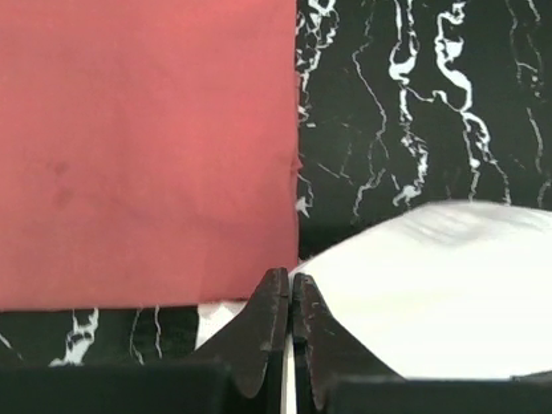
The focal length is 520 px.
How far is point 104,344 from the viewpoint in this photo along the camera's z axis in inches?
12.98

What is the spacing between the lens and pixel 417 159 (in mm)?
377

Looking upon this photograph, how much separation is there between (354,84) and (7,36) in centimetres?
24.4

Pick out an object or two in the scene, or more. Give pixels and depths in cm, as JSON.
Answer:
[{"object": "folded salmon-pink t-shirt", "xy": [92, 138], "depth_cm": 34.1}]

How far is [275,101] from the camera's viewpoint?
35.1cm

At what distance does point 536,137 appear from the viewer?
388mm

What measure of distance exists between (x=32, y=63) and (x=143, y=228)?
0.14m

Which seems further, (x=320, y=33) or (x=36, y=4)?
(x=320, y=33)

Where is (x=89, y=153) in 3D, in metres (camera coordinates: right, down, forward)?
(-0.120, -0.034, 0.338)

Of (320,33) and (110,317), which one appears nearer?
(110,317)

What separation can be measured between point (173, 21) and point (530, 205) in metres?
0.29

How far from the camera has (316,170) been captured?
1.218ft

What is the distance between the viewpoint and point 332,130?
381mm

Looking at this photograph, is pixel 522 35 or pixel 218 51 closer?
pixel 218 51

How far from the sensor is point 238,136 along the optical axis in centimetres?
34.4

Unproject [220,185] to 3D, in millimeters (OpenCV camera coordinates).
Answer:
(-35, -14, 335)

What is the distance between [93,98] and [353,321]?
0.22 metres

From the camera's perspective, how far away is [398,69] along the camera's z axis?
15.69 inches
